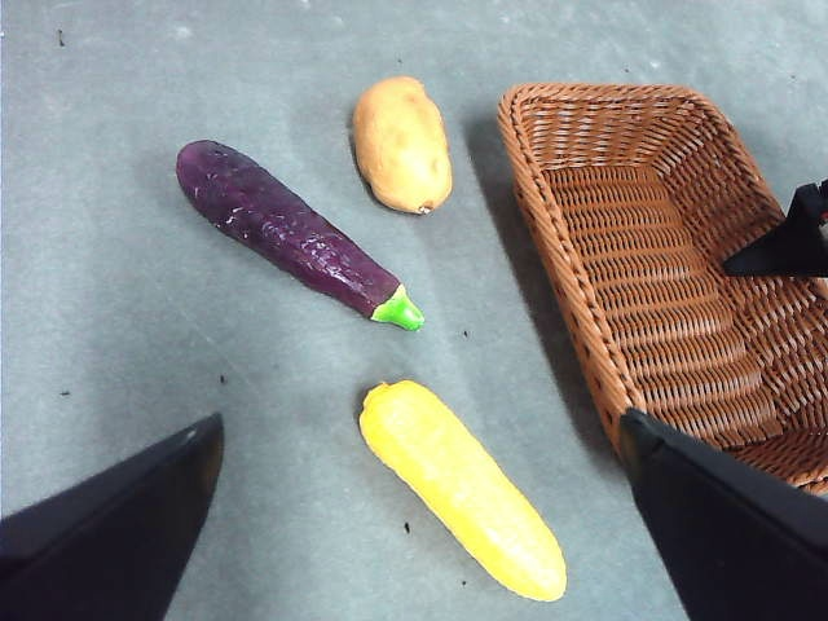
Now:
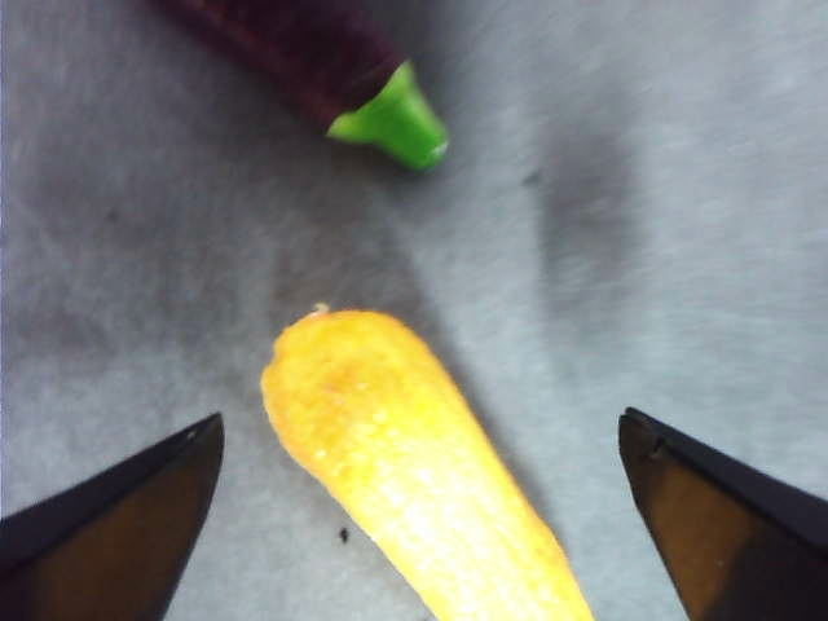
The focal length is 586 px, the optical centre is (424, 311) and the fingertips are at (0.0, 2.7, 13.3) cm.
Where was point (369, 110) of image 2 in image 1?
[389, 304]
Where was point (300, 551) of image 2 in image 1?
[385, 539]
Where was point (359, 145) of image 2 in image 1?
[385, 322]
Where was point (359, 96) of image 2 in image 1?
[385, 297]
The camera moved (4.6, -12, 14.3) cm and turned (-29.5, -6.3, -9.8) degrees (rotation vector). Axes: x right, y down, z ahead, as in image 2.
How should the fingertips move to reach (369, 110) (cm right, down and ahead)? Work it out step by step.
Match in image 1: (389, 304)
Lens distortion: small
Corrected for the turn = (389, 304) rotated by (29.5, 6.3, 9.8) degrees = (485, -30)
Parallax in y = -30 - 110 = -140 px
Pixels from centre = -30 - 311 = -341 px
Depth = (focal length * move down - pixels from centre * move ahead) / parallax = (586 * (-12) - (-341) * 14.3) / (-140) = (-7032 - (-4876.3)) / (-140) = -2155.7 / (-140) = 15.4 cm
Right of the camera = (x - centre x) * depth / focal length = (369 - 424) * 15.4 / 586 = -1.4 cm
Down from the camera = (y - centre y) * depth / focal length = (110 - 311) * 15.4 / 586 = -5.3 cm
Offset = (right, down, depth) - fingertips = (-1.4, -5.3, 15.4) - (0.0, 2.7, 13.3) = (-1.4, -8.0, 2.1) cm
Between the fingers? no
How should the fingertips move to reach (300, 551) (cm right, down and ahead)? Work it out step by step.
Match in image 1: (385, 539)
Lens distortion: small
Corrected for the turn = (385, 539) rotated by (29.5, 6.3, 9.8) degrees = (440, 223)
Parallax in y = 223 - 551 = -328 px
Pixels from centre = 223 - 311 = -88 px
Depth = (focal length * move down - pixels from centre * move ahead) / parallax = (586 * (-12) - (-88) * 14.3) / (-328) = (-7032 - (-1258.4)) / (-328) = -5773.6 / (-328) = 17.6 cm
Right of the camera = (x - centre x) * depth / focal length = (300 - 424) * 17.6 / 586 = -3.7 cm
Down from the camera = (y - centre y) * depth / focal length = (551 - 311) * 17.6 / 586 = 7.2 cm
Offset = (right, down, depth) - fingertips = (-3.7, 7.2, 17.6) - (0.0, 2.7, 13.3) = (-3.7, 4.5, 4.3) cm
Between the fingers? no
